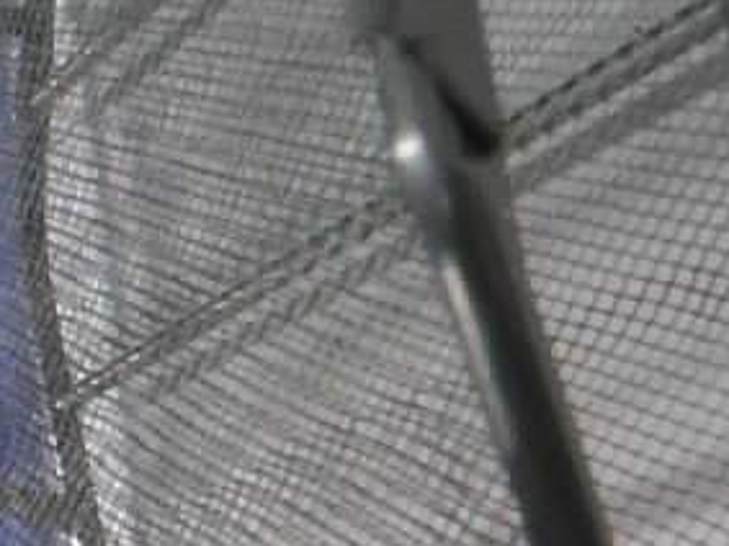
How far into the scene is the spot at pixel column 459, row 204, counting from the camera (inches)?
Answer:
3.7 in
Looking at this photo, is the spot at pixel column 452, row 109 or the spot at pixel column 91, row 392 farther from where the picture was taken?
Answer:
the spot at pixel column 91, row 392
Compute the depth of the spot at pixel column 94, row 382 in camera coordinates. Give it in inches.
Answer:
14.1 in
Camera-to-spot at pixel column 580, row 542 range (inches)?
Answer:
3.9 in
